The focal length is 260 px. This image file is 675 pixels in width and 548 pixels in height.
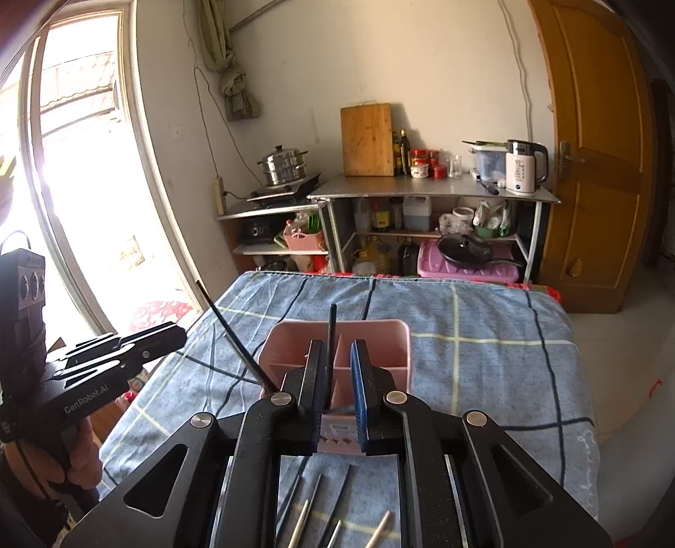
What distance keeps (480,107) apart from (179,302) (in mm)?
2655

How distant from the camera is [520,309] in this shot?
393 millimetres

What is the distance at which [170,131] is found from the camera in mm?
1028

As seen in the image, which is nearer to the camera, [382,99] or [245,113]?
[382,99]

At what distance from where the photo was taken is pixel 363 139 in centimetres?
133.3

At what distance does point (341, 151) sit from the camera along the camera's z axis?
146.5 cm

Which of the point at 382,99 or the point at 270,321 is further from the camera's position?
the point at 382,99

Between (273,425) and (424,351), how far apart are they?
0.360 m

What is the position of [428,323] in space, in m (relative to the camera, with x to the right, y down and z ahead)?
(0.161, 0.070, 0.428)

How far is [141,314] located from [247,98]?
211.5 cm

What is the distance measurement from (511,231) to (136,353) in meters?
1.619

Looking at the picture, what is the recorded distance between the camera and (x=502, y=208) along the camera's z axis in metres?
1.191

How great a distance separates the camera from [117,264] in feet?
9.469

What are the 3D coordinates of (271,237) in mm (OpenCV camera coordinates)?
(-396, -282, 1541)

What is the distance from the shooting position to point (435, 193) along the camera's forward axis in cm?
100.4

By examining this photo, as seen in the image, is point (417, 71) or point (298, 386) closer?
point (298, 386)

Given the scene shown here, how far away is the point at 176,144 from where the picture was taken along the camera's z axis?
42.89 inches
